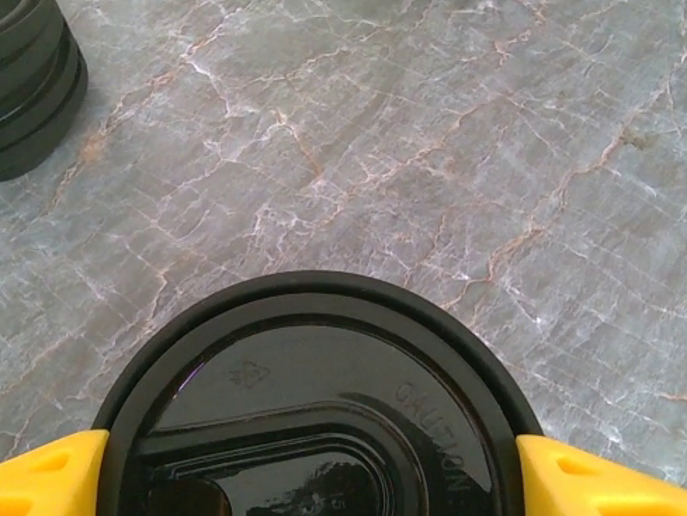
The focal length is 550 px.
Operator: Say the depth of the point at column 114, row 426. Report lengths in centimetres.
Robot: 8.8 centimetres, roughly.
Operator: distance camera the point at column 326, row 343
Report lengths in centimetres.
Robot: 9.8 centimetres or so.
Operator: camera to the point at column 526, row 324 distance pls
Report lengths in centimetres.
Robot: Roughly 19.8 centimetres from the viewpoint.
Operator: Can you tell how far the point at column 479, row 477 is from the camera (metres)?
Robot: Approximately 0.089 metres.
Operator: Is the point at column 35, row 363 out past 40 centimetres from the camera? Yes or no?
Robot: No.
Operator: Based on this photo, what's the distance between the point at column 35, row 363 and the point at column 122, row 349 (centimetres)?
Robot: That's roughly 3.1 centimetres.
